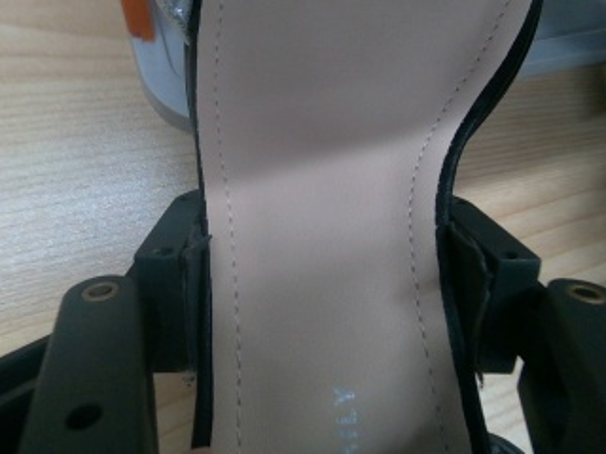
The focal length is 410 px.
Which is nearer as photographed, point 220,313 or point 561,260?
point 220,313

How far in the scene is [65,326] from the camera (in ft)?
0.21

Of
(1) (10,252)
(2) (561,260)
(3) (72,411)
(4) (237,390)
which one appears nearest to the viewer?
(3) (72,411)

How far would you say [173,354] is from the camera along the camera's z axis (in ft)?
0.26

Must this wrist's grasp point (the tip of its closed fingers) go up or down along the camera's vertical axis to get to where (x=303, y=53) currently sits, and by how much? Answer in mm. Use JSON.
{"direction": "up", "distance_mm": 31}

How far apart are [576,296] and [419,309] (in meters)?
0.03

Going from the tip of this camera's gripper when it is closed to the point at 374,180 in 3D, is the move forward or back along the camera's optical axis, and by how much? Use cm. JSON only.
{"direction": "back", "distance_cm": 2.3}

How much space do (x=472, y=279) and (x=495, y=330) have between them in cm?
1.0

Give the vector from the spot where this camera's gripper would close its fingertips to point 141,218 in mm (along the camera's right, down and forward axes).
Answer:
(-54, 2, 22)

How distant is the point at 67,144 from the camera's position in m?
0.13

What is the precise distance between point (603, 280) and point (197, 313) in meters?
0.17

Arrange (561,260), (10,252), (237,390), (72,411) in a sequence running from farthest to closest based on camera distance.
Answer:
(561,260) → (10,252) → (237,390) → (72,411)

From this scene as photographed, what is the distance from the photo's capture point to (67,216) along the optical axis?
0.12 m

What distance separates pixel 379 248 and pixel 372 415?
3.2cm

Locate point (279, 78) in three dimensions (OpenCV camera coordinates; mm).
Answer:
(-5, -30, 84)

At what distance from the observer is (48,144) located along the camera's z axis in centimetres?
12.5

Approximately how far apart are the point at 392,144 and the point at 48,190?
104 mm

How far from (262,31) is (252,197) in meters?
0.03

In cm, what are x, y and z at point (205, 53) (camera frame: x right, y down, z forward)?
(-2.0, -3.6, 8.5)

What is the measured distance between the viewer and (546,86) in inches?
7.04

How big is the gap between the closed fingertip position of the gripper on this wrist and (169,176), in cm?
5.4

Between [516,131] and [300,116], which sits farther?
[516,131]

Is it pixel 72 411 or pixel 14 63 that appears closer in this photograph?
pixel 72 411

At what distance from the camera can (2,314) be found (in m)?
0.12

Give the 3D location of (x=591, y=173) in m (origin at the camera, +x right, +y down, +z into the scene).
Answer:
(0.125, -0.023, 0.179)

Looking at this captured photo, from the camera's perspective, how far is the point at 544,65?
0.564ft

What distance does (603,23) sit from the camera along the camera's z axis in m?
0.18
